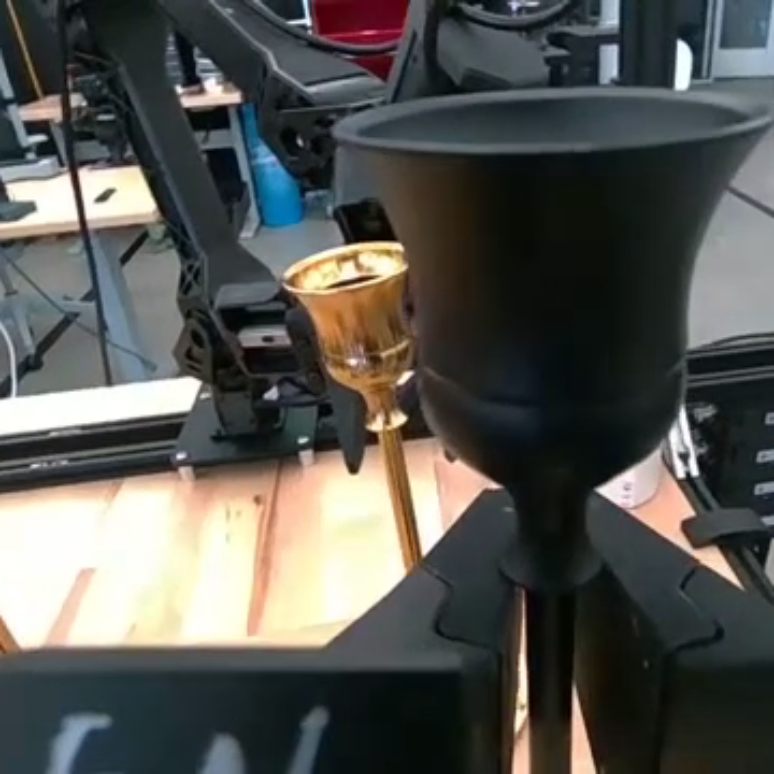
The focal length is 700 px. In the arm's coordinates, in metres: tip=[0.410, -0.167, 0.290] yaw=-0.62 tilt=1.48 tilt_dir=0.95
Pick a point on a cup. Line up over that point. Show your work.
Cup: pixel (540, 564)
Going straight down, the gripper lands: below the image
Gap right in the image ~ -0.002 m
Gap up in the image ~ -0.028 m (as if seen from straight overhead; perspective puts the point's pixel above the landing spot)
Image right, in the arm's axes = (cos(yaw), sin(yaw)) = (cos(-0.62), sin(-0.62)) = (0.814, -0.581)
Image up, in the arm's axes = (-sin(yaw), cos(yaw)) = (0.581, 0.814)
Move = gap right * image right + gap up * image up = -0.002 * (0.814, -0.581) + (-0.028) * (0.581, 0.814) = (-0.018, -0.022) m
Goal = tip + move = (0.410, -0.167) + (-0.018, -0.022) = (0.392, -0.189) m
Length of the move = sqrt((-0.018)**2 + (-0.022)**2) = 0.028 m
Lined up before moving (within 0.02 m)? 0.028 >= 0.02, so no
